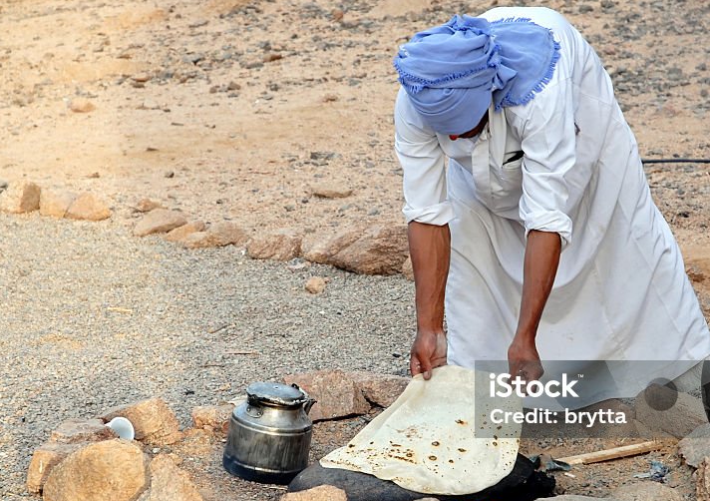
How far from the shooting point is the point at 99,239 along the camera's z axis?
6.46 metres

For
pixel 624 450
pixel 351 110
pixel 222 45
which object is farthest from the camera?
pixel 222 45

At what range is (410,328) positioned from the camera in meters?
4.99

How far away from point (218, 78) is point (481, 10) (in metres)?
2.60

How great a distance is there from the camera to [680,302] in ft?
12.2

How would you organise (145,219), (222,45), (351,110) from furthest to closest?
(222,45) → (351,110) → (145,219)

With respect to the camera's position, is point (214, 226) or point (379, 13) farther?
point (379, 13)

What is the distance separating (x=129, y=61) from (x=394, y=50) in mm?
2524

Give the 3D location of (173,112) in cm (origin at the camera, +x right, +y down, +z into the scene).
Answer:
(-150, -114, 924)

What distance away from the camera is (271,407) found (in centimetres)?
336

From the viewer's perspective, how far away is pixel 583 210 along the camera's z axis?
3.65 meters

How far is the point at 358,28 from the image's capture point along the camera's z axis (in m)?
10.7

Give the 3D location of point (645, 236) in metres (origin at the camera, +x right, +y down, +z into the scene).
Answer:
(0.96, -0.05, 3.63)

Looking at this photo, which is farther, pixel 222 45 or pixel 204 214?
pixel 222 45

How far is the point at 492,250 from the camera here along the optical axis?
3753mm

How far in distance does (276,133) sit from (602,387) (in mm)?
5147

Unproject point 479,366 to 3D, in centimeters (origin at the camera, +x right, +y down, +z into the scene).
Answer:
(43, 40, 383)

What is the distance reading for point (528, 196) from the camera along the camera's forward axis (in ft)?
10.4

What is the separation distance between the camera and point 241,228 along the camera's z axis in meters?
6.67

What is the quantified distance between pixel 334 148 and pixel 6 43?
5.10 metres

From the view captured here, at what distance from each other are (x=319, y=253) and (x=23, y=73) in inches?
232

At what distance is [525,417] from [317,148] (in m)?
4.64
